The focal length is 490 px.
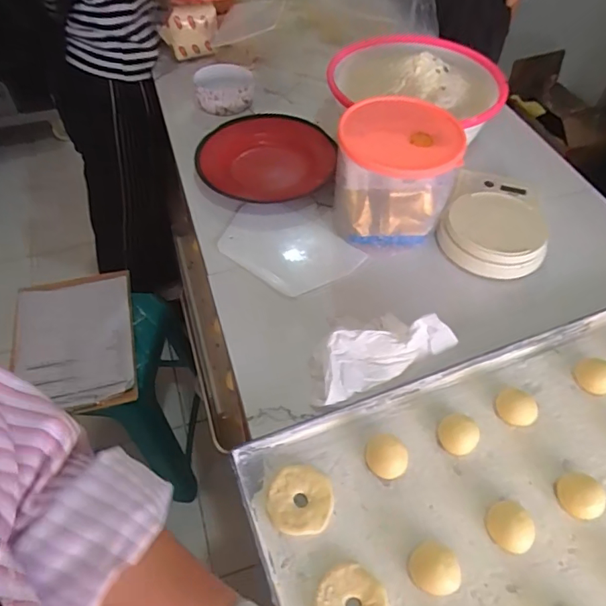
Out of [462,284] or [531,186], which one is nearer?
[462,284]

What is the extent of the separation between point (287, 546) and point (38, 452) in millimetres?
230

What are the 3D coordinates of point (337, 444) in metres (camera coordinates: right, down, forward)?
(0.034, 0.141, 0.489)

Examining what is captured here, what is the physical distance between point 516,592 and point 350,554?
0.142 metres

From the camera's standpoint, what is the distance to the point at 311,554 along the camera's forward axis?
0.433 meters

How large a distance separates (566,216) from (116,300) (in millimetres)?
841

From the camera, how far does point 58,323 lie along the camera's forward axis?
1.023 meters

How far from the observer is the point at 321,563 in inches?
16.80

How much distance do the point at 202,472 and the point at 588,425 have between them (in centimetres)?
94.0

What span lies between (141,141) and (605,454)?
1.071m

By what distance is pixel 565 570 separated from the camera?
0.428m

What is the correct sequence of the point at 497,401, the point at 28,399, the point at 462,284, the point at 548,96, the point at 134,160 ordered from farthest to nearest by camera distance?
the point at 548,96 > the point at 134,160 > the point at 462,284 > the point at 497,401 > the point at 28,399

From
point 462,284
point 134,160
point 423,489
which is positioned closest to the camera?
point 423,489

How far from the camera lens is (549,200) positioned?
2.297ft

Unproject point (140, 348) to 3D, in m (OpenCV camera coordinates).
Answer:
(-0.324, 0.090, 0.978)

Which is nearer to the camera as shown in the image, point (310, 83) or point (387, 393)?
point (387, 393)

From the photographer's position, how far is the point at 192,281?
2.823ft

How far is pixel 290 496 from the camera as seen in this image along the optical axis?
0.453 metres

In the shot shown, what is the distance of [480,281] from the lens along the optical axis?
62.5 cm

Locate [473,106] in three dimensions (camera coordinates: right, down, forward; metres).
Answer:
(0.253, -0.292, 0.728)

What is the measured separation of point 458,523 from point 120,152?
112.0 cm

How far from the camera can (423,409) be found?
1.701ft

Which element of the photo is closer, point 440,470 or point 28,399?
point 28,399
